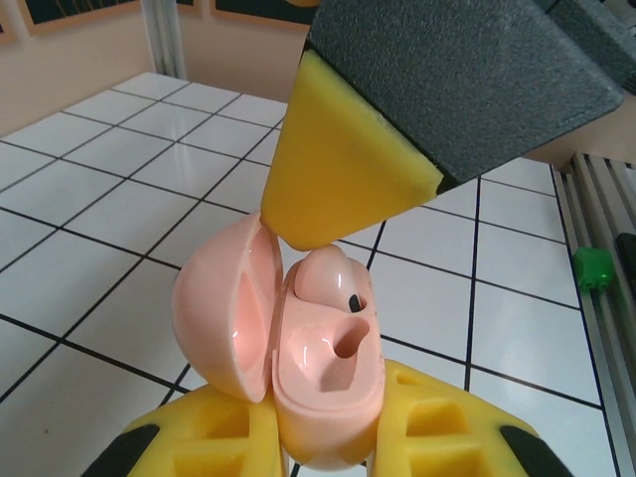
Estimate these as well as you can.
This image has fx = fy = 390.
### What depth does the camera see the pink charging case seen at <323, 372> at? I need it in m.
It's 0.075 meters away.

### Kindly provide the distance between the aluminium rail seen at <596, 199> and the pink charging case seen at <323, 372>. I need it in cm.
Estimated: 58.2 centimeters.

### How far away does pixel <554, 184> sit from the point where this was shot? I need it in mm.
That's 534 millimeters.

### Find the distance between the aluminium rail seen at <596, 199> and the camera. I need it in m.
Roughly 0.516 meters from the viewpoint.

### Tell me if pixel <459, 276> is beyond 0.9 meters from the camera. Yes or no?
No

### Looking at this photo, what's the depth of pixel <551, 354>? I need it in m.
It's 0.324 meters away.

